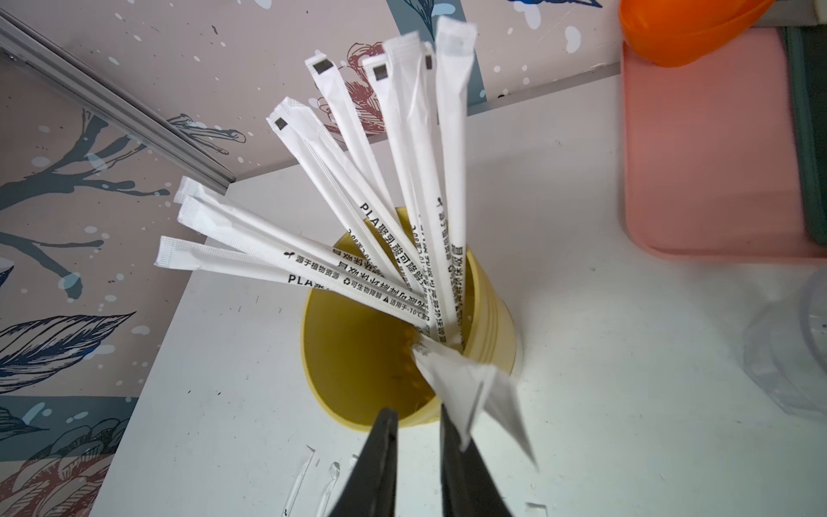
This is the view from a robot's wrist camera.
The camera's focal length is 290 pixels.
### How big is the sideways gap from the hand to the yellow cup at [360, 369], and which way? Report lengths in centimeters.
left by 3.8

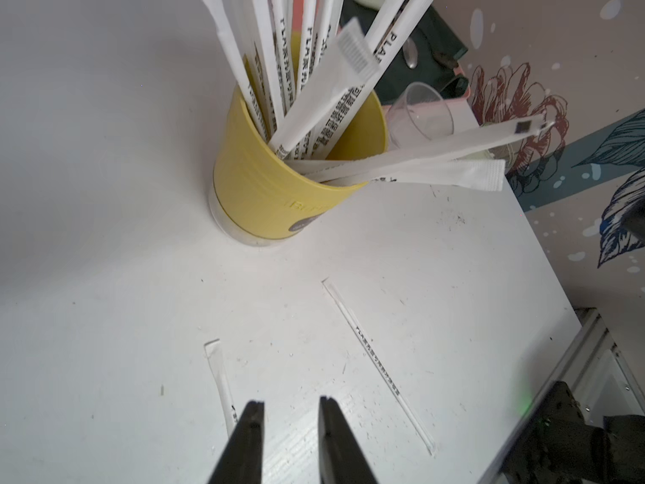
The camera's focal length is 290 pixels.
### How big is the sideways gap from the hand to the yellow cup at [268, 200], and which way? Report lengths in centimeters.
left by 1.8

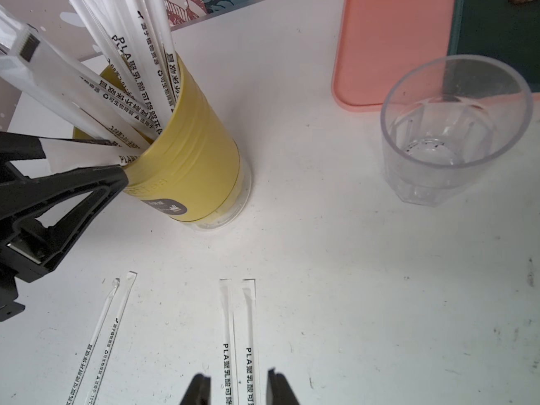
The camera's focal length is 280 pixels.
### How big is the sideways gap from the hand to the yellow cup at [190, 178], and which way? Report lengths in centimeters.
left by 4.0

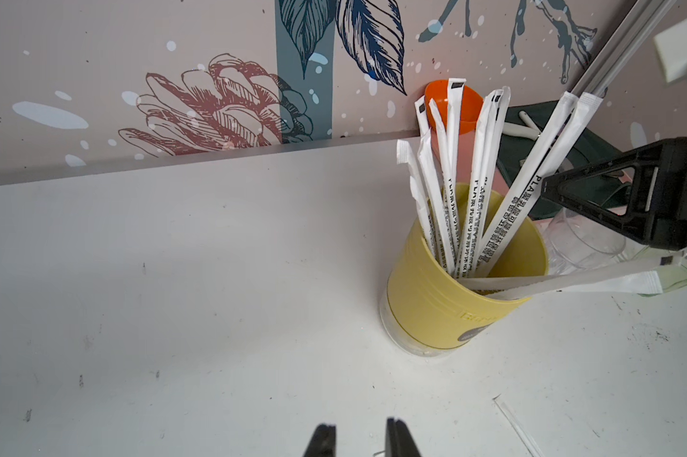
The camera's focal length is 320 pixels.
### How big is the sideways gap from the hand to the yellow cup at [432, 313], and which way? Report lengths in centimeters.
right by 6.2

